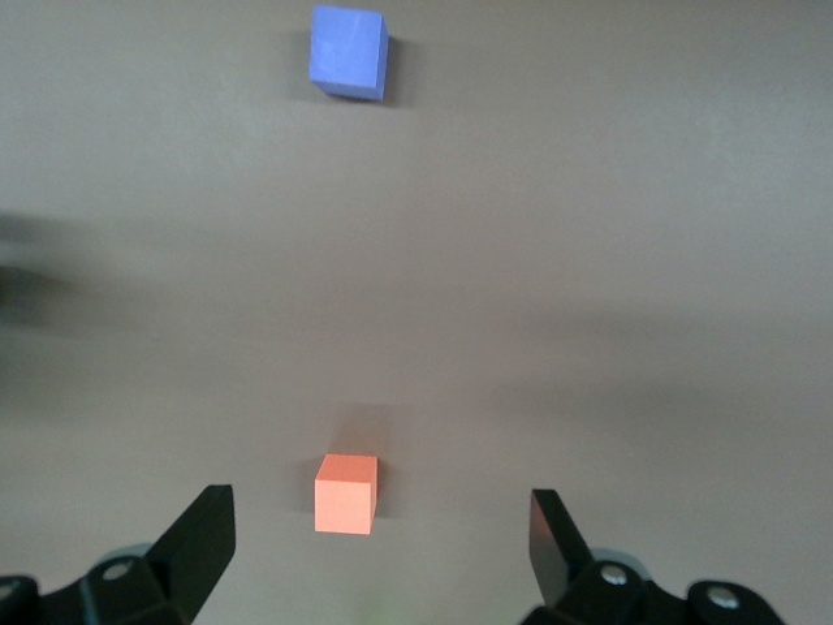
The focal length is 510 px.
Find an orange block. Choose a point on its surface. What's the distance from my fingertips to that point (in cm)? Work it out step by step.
Where the fingertips would meet: at (386, 498), depth: about 16.4 cm
Orange block: at (348, 494), depth: about 53.4 cm
Forward = object depth - fingertip depth = 53.4 - 16.4 = 37.0 cm
Right of the fingertips: about -6.5 cm
Down from the fingertips: about 13.1 cm
Distance = sqrt(forward^2 + right^2 + down^2) = sqrt(37.0^2 + (-6.5)^2 + 13.1^2) = 39.8 cm
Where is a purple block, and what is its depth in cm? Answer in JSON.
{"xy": [350, 51], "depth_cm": 43.3}
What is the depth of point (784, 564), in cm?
60.6
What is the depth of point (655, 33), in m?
0.477
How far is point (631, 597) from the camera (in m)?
0.098
